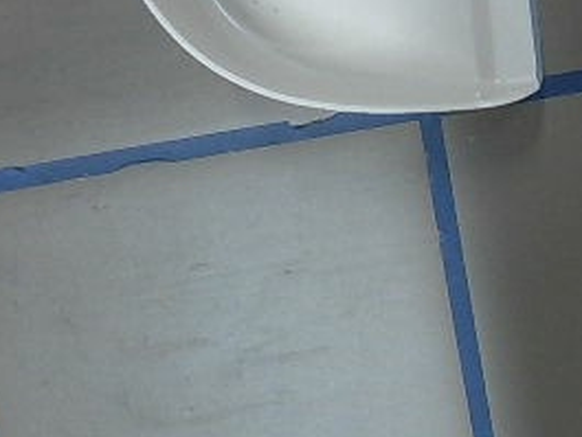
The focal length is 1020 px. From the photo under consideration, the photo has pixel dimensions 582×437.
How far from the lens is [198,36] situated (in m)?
0.466

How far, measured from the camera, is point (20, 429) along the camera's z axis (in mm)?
512

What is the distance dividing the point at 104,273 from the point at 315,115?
4.93 inches

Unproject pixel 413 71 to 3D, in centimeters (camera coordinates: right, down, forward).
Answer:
(5.6, -6.7, 46.4)

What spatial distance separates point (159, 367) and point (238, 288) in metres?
0.054

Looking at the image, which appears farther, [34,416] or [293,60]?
[34,416]

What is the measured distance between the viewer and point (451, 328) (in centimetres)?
47.4

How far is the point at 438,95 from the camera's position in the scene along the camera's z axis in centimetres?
45.2

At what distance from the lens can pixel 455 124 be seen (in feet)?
1.529

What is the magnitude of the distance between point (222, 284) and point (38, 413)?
0.110 m

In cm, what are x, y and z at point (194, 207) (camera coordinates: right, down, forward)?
(-4.4, -0.5, 48.9)

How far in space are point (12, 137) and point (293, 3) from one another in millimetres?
146

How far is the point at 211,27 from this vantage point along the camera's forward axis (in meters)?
0.474

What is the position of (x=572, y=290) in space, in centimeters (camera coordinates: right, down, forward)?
(13.1, 3.4, 46.3)

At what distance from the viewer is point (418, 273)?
1.555 ft

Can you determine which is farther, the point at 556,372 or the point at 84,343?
the point at 84,343

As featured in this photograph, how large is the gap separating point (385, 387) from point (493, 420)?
0.177 feet

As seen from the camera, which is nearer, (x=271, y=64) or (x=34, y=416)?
(x=271, y=64)

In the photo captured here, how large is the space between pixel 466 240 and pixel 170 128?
5.80 inches

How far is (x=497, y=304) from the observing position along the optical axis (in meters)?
0.469

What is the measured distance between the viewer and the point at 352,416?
48.5 cm
